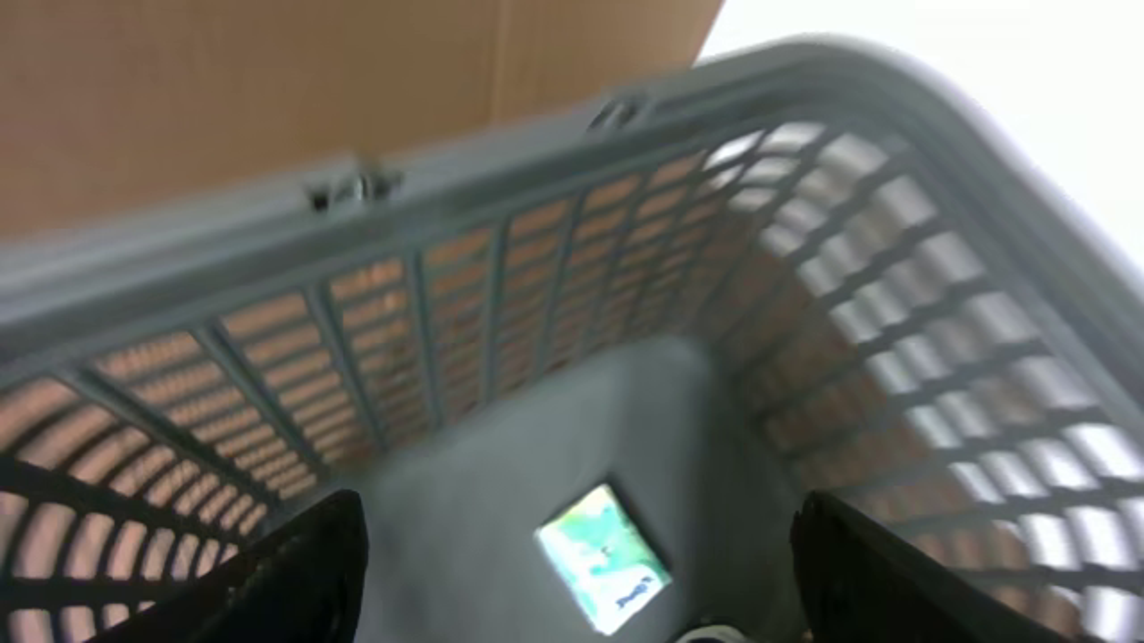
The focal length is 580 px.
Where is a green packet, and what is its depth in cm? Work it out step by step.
Position in the image: (601, 556)
Opposite edges: (567, 585), (640, 535)
Span in pixels = √((640 − 567)² + (585 − 535)²) = 88 px
Physical span ≈ 5.9 cm
Distance = focal length × physical span / span in pixels = 580 × 5.9 / 88 = 38.9 cm
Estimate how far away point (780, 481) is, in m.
0.426
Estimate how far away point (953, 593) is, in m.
0.063
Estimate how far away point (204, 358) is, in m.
0.205
